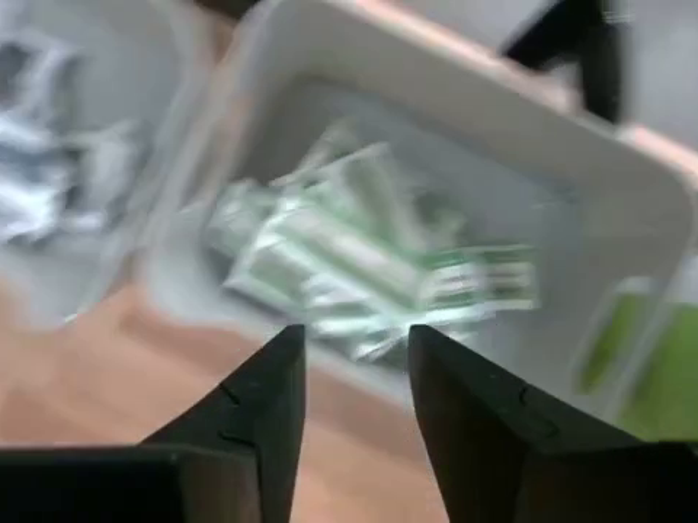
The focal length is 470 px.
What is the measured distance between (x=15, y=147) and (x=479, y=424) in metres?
0.253

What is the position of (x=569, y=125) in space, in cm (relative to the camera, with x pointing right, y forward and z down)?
(8.6, 18.9, -5.3)

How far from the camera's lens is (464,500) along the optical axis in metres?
0.077

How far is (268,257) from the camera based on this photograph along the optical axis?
21.8 cm

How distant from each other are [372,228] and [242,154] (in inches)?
2.98

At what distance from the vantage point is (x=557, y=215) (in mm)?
256

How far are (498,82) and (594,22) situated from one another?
83 millimetres

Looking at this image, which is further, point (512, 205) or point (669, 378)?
point (512, 205)

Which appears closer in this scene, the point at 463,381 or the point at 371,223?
the point at 463,381

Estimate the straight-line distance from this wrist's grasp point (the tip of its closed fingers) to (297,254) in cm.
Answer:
10.8

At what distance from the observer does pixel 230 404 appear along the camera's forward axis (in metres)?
0.067

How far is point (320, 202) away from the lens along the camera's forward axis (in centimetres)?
21.5

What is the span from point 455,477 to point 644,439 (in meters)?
0.158

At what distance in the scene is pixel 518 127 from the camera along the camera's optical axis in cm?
20.6

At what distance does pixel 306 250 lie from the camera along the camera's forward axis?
0.700ft

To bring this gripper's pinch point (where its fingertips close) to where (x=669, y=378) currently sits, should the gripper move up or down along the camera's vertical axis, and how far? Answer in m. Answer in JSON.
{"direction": "down", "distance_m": 0.026}

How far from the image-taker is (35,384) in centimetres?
25.5

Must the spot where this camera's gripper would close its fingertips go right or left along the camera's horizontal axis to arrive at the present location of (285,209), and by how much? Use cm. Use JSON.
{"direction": "left", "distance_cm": 3.3}

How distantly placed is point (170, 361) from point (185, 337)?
1.6cm

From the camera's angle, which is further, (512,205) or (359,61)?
(512,205)

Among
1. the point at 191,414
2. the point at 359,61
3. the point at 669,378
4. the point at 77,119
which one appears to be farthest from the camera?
the point at 77,119

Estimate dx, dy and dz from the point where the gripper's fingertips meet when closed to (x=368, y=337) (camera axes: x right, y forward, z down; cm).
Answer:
(0.5, 11.5, 1.8)

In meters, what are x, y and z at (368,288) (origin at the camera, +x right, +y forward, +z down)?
(0.009, 0.220, 0.012)

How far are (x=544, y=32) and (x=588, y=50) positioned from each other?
0.034 meters

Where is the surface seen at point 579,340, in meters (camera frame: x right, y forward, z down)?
(0.105, 0.223, 0.036)

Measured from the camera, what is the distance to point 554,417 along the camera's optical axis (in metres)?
0.066

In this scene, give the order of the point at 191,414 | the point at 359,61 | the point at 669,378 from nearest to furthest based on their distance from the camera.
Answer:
the point at 191,414
the point at 669,378
the point at 359,61
